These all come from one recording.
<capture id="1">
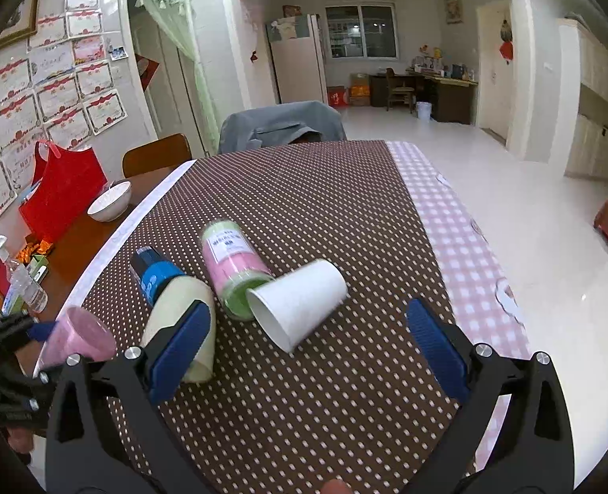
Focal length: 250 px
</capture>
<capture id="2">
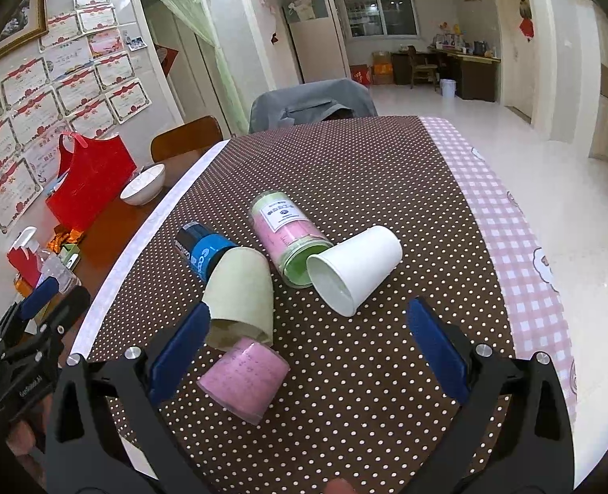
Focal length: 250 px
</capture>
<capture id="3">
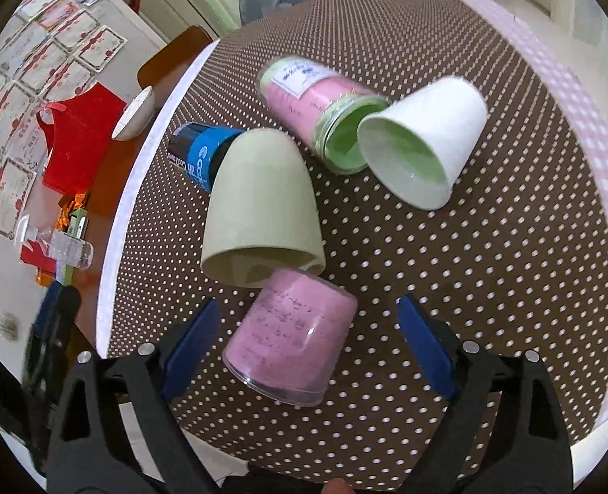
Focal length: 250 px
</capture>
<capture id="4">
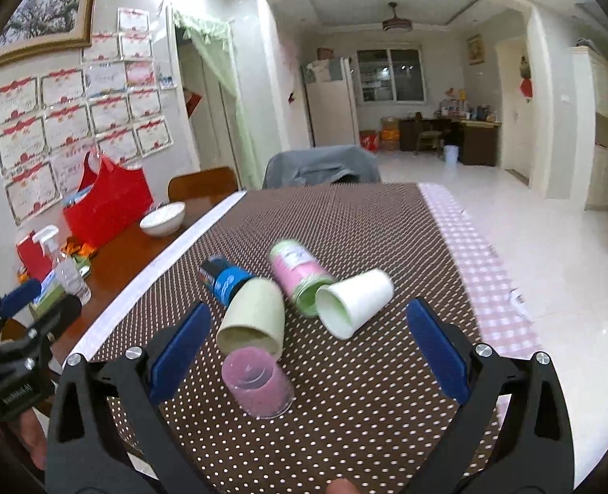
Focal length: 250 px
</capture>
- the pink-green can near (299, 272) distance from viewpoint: 34 centimeters
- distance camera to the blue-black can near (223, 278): 35 centimeters
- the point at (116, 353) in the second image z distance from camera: 27 centimeters
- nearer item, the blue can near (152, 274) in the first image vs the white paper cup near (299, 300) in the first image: The white paper cup
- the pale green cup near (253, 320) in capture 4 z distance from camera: 26 centimeters
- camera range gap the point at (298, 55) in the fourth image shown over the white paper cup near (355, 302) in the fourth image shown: 262 centimeters
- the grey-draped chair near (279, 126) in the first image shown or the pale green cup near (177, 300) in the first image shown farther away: The grey-draped chair
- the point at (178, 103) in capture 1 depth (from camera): 186 centimeters
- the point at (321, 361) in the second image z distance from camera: 23 centimeters
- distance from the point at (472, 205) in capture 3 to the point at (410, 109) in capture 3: 8 centimeters
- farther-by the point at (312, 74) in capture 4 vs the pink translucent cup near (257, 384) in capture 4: 294 centimeters
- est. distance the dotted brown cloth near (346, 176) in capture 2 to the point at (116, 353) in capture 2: 50 centimeters
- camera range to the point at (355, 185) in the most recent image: 77 centimeters
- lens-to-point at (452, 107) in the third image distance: 11 centimeters
